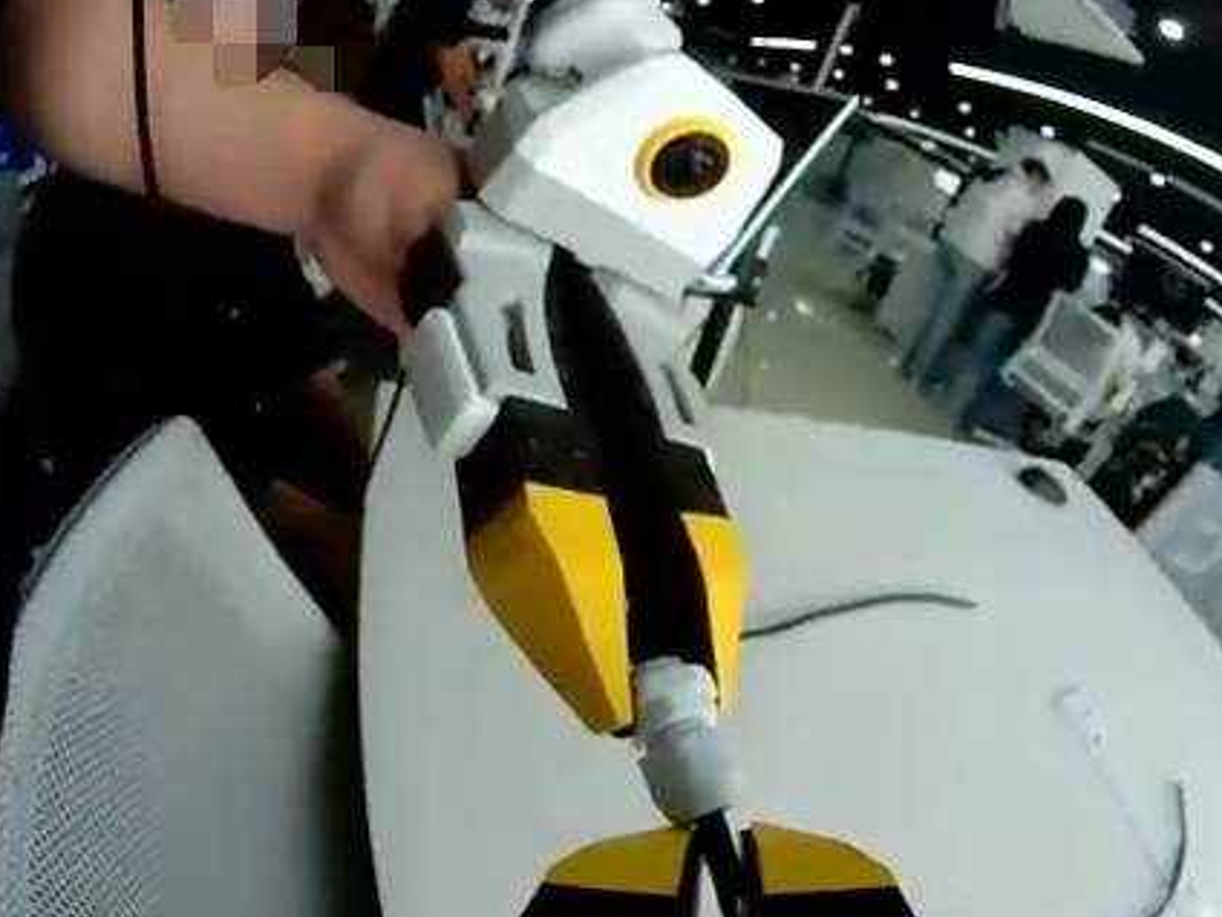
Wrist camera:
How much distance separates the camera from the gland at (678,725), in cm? Depth: 11.3 cm.
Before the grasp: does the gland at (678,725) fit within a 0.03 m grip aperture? Yes.
